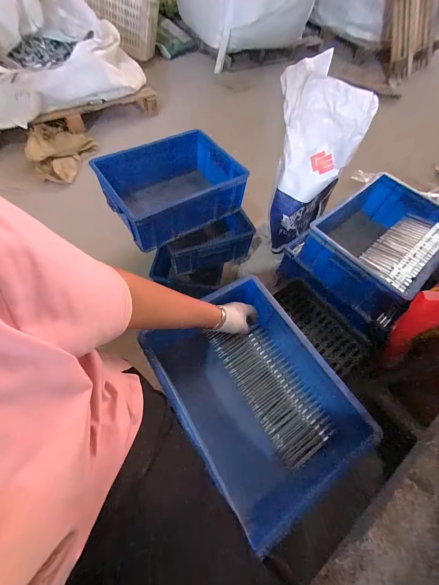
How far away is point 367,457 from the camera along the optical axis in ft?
1.502

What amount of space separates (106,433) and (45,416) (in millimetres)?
137

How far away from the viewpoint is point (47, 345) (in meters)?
0.176

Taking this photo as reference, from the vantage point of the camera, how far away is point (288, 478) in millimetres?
464

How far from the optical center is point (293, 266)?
2.488ft

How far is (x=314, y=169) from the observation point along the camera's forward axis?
27.32 inches

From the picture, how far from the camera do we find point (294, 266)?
756 mm

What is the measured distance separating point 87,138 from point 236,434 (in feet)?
5.916

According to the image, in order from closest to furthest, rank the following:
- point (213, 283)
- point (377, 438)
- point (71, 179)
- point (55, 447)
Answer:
1. point (55, 447)
2. point (377, 438)
3. point (213, 283)
4. point (71, 179)

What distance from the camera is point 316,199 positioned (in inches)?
36.84

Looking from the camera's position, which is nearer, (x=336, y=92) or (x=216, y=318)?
(x=216, y=318)

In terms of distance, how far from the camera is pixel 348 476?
1.472 feet

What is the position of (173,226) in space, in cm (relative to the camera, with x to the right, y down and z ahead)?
(-17.3, -24.8, 91.8)

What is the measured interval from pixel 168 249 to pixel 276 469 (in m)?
0.779

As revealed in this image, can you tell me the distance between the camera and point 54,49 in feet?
5.937

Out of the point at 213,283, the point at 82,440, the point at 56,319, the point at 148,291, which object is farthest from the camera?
the point at 213,283

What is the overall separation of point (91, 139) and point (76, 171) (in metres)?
0.304

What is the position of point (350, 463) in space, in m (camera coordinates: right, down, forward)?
(0.245, 0.319, 0.458)

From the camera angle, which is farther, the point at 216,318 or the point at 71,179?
the point at 71,179

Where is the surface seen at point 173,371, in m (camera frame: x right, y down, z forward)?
(-0.113, 0.194, 0.604)

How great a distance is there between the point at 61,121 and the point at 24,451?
1971 mm

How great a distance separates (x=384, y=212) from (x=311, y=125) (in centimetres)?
42.5

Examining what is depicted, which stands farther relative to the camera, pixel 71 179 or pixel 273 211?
pixel 71 179
